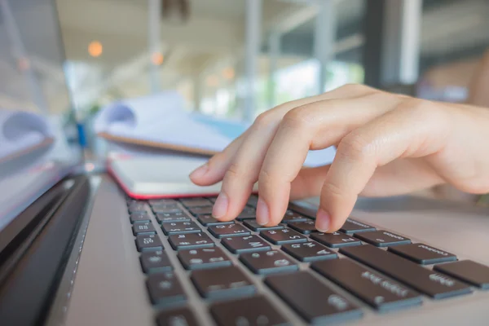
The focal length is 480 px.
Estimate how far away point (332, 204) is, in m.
0.199
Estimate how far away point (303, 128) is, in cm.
22.2
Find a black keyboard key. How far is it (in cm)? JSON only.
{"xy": [407, 272], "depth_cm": 15.2}
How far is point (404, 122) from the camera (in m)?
0.215
